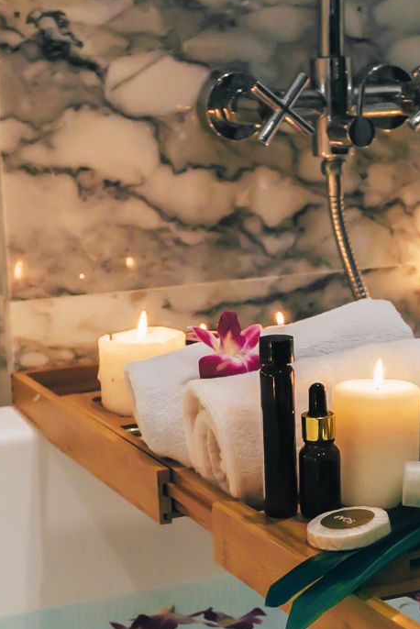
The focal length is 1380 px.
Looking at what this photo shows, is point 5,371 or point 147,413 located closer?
point 147,413

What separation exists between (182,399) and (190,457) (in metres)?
0.05

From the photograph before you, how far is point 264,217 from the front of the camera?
1.80 meters

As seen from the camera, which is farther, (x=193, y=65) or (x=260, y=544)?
(x=193, y=65)

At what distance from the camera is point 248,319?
181 cm

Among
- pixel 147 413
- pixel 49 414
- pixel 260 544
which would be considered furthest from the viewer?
pixel 49 414

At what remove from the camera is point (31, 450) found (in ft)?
5.24

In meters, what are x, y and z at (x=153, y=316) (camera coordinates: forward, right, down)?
(1.75, -0.07, 0.00)

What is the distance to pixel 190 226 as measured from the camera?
1755mm

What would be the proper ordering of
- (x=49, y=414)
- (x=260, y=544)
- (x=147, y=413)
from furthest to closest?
(x=49, y=414) > (x=147, y=413) > (x=260, y=544)

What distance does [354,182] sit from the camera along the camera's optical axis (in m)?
1.83

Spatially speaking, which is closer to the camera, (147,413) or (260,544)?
(260,544)

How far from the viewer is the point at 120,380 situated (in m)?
1.51

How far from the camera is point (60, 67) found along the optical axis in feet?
5.43

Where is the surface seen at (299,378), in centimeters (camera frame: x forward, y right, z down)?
(123, 8, 6)

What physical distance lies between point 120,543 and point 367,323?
0.46 metres

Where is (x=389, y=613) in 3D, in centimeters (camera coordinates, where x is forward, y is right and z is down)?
(96, 13, 21)

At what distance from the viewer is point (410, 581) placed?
1.01 meters

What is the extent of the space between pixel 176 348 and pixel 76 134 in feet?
1.03

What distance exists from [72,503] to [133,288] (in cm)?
29

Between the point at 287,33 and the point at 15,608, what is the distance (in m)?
0.78

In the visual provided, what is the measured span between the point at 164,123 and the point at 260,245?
20 centimetres

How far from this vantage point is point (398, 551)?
0.99 metres
